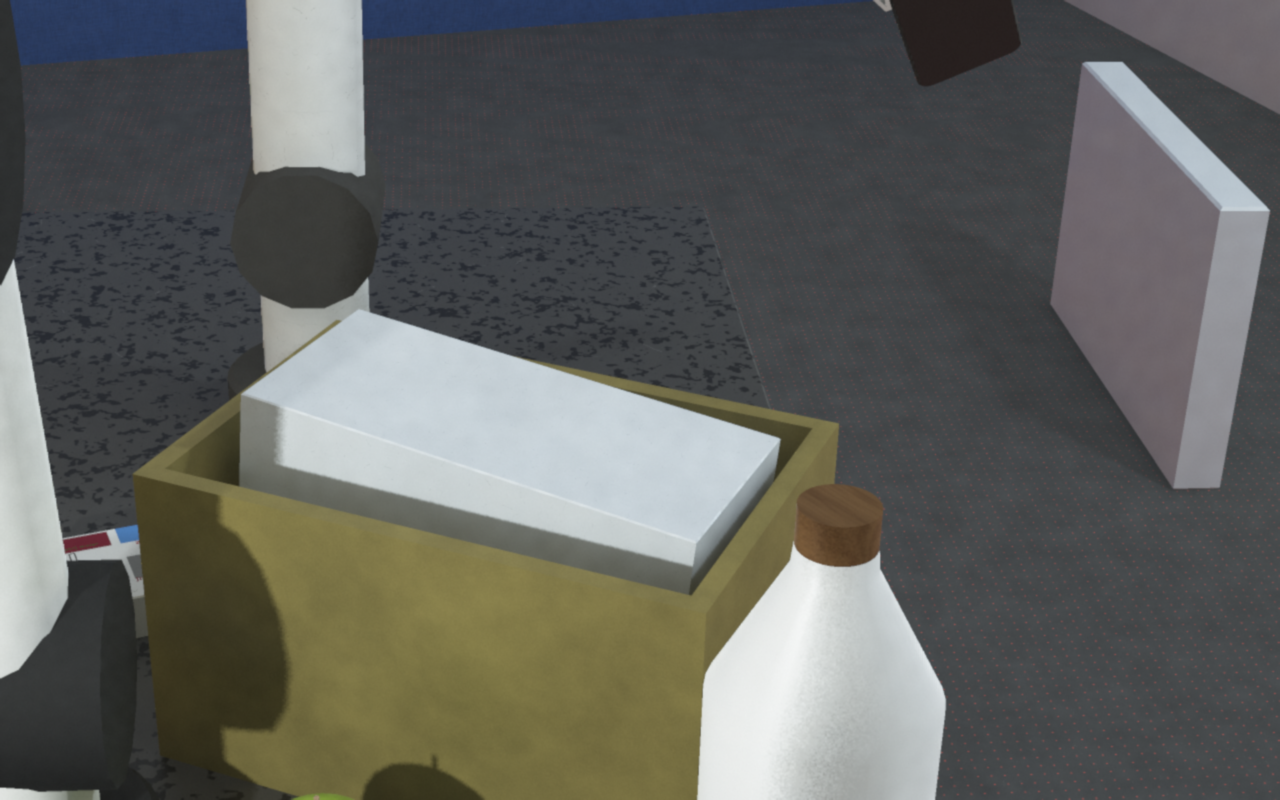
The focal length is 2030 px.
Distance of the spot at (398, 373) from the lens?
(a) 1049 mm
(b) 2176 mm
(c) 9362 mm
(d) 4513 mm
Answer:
a
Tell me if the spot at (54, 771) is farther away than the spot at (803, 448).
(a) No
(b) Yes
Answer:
a
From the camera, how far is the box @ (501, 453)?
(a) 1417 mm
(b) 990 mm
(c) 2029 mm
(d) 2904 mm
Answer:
b
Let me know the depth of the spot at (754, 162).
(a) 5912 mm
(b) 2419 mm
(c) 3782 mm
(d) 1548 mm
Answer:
c
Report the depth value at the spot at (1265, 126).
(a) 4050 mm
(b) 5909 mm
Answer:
a
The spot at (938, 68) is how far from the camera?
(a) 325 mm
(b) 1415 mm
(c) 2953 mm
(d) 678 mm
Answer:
b
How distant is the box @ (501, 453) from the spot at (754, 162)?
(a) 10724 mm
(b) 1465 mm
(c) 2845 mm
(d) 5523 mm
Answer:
c
